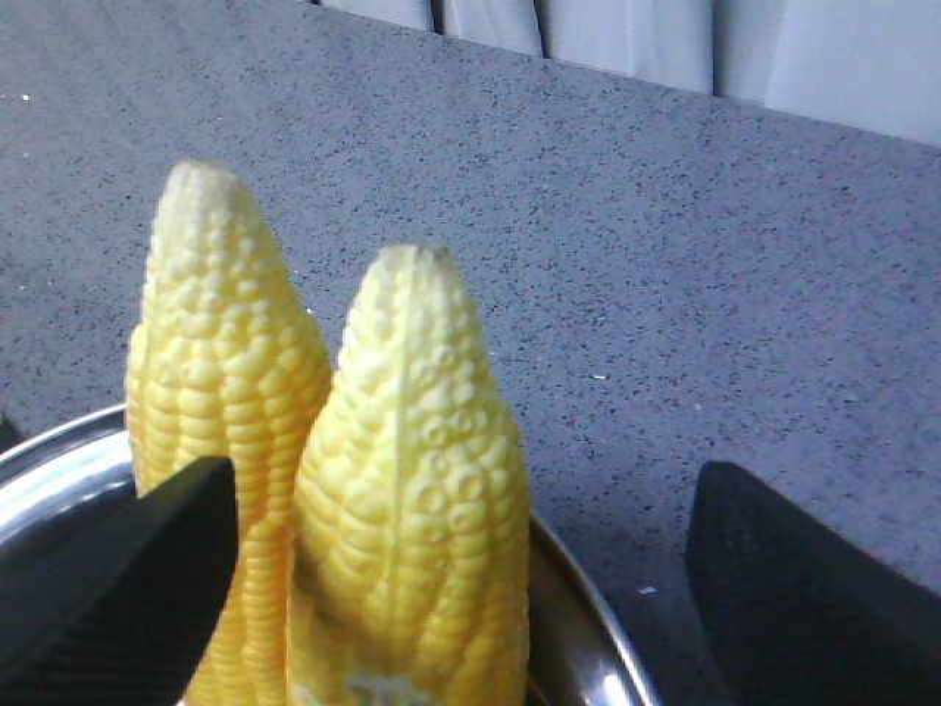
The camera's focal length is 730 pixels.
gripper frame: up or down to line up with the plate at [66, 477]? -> down
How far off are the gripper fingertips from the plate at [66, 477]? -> 5.7 in
